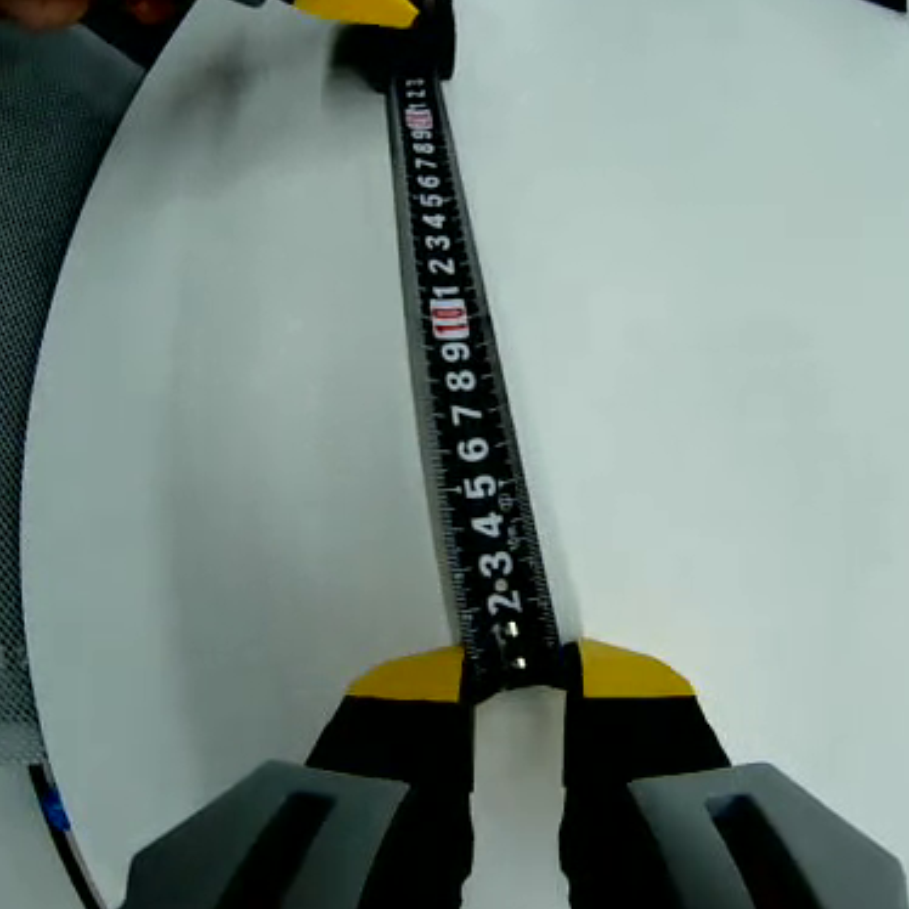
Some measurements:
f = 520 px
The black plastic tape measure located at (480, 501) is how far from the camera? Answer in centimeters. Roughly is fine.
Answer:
Depth: 12 centimeters.
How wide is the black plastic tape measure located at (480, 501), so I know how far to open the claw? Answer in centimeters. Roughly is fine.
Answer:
2 centimeters
